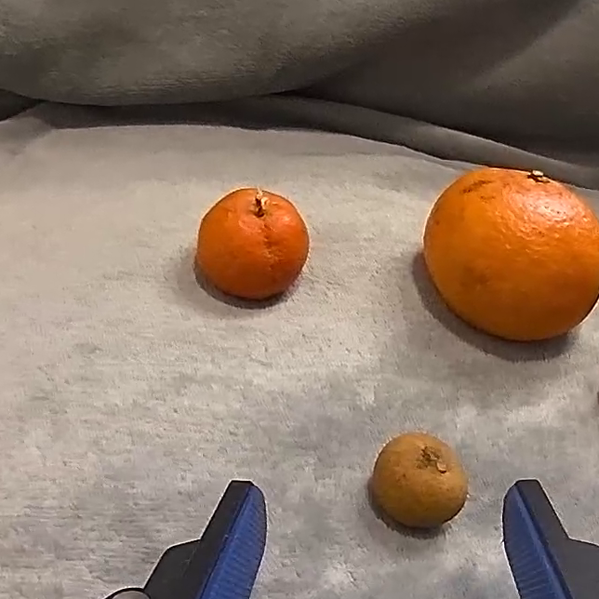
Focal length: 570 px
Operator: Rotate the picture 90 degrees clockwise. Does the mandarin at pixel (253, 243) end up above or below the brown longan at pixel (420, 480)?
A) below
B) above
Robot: B) above
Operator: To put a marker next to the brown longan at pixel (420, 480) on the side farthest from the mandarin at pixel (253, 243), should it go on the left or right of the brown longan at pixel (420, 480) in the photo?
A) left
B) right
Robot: B) right
